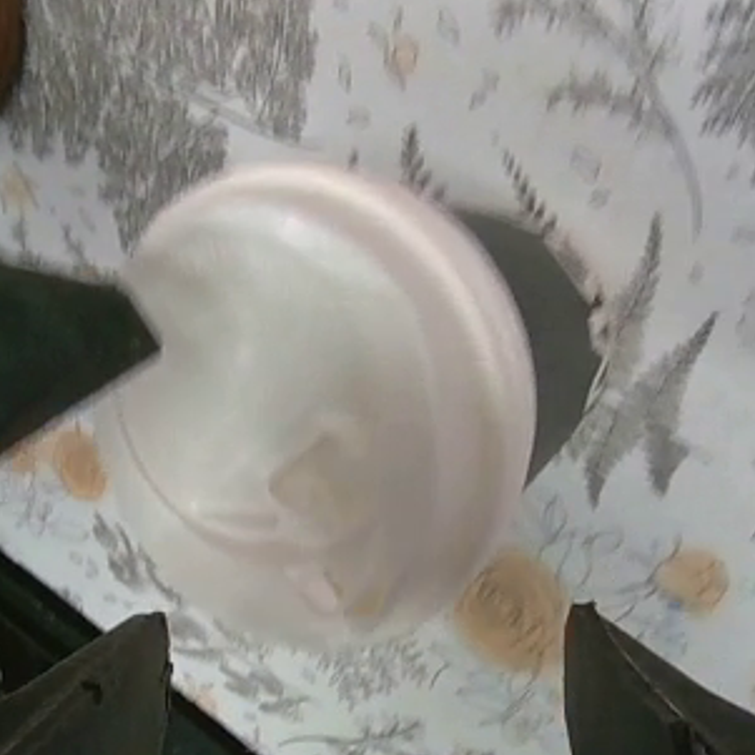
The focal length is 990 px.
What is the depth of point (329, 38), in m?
0.27
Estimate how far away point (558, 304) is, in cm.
25.7
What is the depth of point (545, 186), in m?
0.26
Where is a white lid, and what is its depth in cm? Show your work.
Location: (319, 445)
Endpoints: (277, 637), (360, 178)
Size in the image = √((360 − 277)² + (637 − 178)²) = 466 px
True size ≈ 8.2 cm
Depth = focal length × true size / size in the image = 990 × 8.2 / 466 = 17.4 cm
